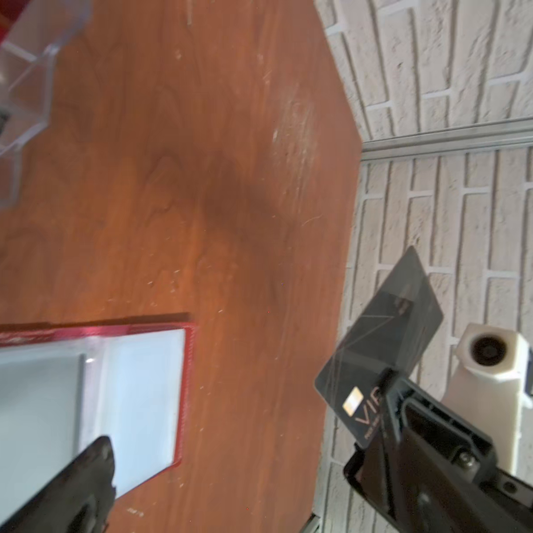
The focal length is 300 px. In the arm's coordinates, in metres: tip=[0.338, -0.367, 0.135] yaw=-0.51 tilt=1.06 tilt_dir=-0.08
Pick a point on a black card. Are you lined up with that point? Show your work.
Black card: at (387, 339)
Going straight down, the gripper lands at: (63, 373)
Error right in the picture ≈ 0.089 m
Error up in the picture ≈ 0.015 m
Picture right, in the arm's axes = (cos(yaw), sin(yaw)) = (cos(-0.51), sin(-0.51)) = (0.873, -0.488)
Picture up, in the arm's axes = (-sin(yaw), cos(yaw)) = (0.488, 0.873)
Move = error right × picture right + error up × picture up = 0.089 × (0.873, -0.488) + 0.015 × (0.488, 0.873) = (0.085, -0.030) m
Target = tip + move = (0.338, -0.367) + (0.085, -0.030) = (0.423, -0.397) m
Distance to move = √(0.085² + (-0.030)²) = 0.090 m
Lined up (within 0.02 m)? 0.090 ≥ 0.02, so no
